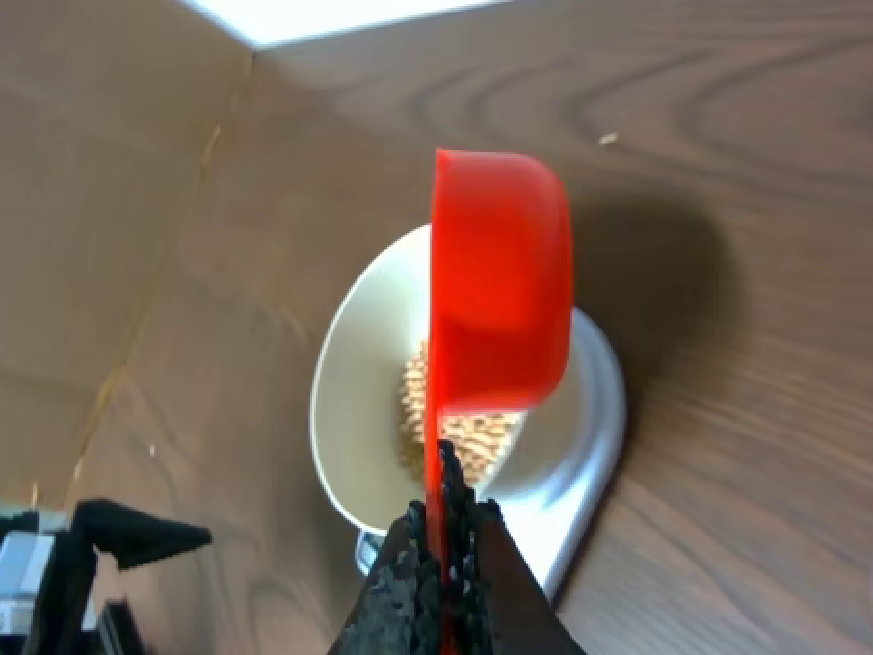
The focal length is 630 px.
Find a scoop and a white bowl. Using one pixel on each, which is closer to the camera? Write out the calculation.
Scoop: pixel (515, 288), depth ≈ 10.9 cm
White bowl: pixel (378, 330), depth ≈ 39.9 cm
Comparison: 10.9 < 39.9
Closer: scoop
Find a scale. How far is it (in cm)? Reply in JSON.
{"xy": [548, 486], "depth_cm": 32.4}
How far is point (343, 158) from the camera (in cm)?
66.5
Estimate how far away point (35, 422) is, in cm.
96.5
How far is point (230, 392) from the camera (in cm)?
69.8
